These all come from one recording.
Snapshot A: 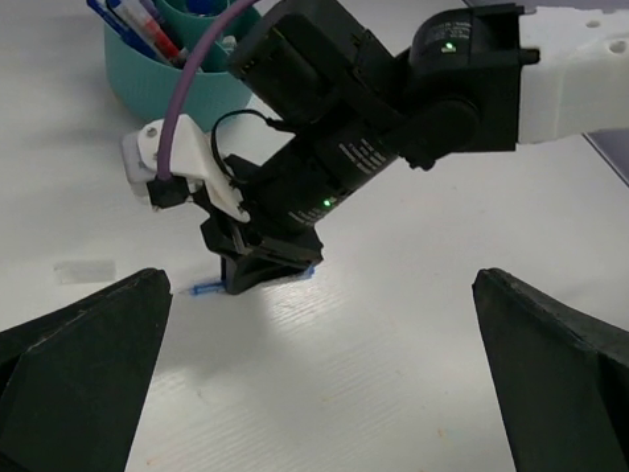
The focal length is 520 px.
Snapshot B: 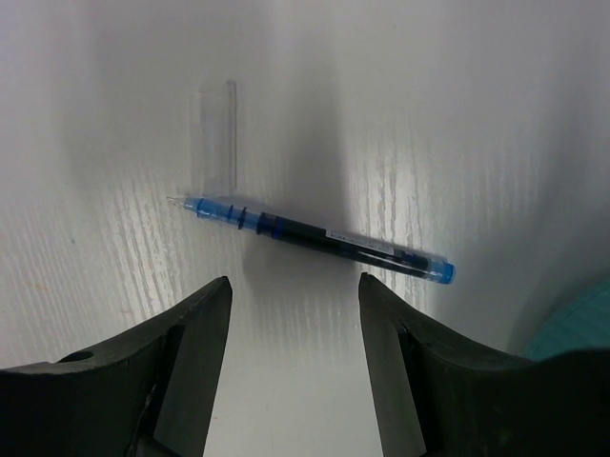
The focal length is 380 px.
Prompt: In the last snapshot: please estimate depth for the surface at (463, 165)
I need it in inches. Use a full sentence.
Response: The surface at (463, 165) appears at a camera distance of 6.1 inches.

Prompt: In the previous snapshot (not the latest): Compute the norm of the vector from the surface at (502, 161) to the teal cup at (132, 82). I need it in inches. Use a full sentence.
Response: The actual distance between the surface at (502, 161) and the teal cup at (132, 82) is close to 18.0 inches.

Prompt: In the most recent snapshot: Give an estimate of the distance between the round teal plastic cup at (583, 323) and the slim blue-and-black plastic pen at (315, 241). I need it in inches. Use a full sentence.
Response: The distance of the round teal plastic cup at (583, 323) from the slim blue-and-black plastic pen at (315, 241) is about 4.2 inches.

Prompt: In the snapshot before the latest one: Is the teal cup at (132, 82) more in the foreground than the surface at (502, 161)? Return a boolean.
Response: True

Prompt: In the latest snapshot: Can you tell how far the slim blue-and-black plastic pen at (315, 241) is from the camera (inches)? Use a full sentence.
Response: The slim blue-and-black plastic pen at (315, 241) sits 6.1 inches from the camera.

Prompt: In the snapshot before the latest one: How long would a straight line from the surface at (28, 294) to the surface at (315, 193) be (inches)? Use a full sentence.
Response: Measured point to point, the surface at (28, 294) and the surface at (315, 193) are 9.3 inches apart.

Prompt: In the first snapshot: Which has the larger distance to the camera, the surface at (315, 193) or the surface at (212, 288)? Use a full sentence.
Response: Between the surface at (315, 193) and the surface at (212, 288), the object deeper in the scene is the surface at (212, 288).

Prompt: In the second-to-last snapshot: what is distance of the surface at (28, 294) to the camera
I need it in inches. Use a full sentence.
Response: The camera's distance to the surface at (28, 294) comes out to 15.5 inches.

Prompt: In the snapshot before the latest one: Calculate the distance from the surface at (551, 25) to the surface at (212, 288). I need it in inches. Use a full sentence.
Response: Measured in 3D, the distance from the surface at (551, 25) to the surface at (212, 288) is 12.5 inches.

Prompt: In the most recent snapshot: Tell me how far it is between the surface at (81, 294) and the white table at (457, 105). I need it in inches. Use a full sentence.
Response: Measured in 3D, the distance from the surface at (81, 294) to the white table at (457, 105) is 7.1 inches.

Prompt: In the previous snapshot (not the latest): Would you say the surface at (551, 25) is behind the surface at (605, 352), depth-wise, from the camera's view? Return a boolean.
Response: True

